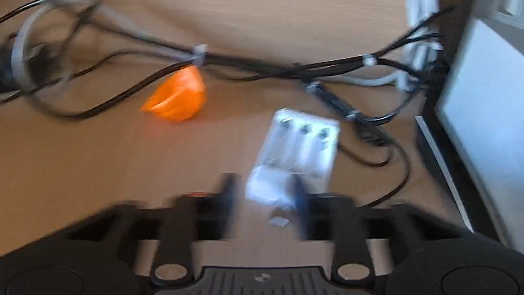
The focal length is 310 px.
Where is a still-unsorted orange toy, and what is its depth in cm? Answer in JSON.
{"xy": [177, 97], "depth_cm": 23.5}
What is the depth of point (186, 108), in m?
0.237
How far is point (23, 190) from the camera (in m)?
0.172
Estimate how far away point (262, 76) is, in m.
0.271
